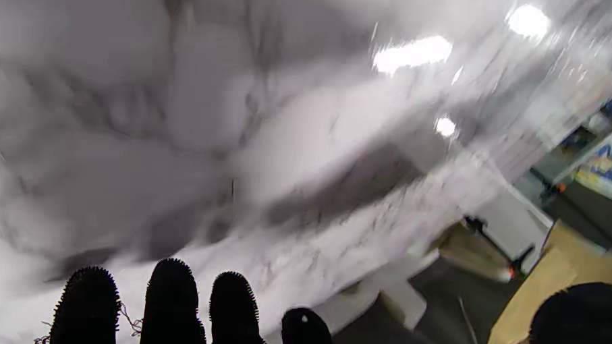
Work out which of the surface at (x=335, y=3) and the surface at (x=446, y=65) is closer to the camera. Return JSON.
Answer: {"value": "surface at (x=335, y=3)"}
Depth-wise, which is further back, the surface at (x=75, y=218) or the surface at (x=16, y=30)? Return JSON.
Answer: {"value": "surface at (x=75, y=218)"}
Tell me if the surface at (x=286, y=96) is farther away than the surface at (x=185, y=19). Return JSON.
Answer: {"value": true}
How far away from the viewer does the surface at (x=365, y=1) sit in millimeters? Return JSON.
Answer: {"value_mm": 123}
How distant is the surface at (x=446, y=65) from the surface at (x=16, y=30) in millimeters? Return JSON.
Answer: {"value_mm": 181}
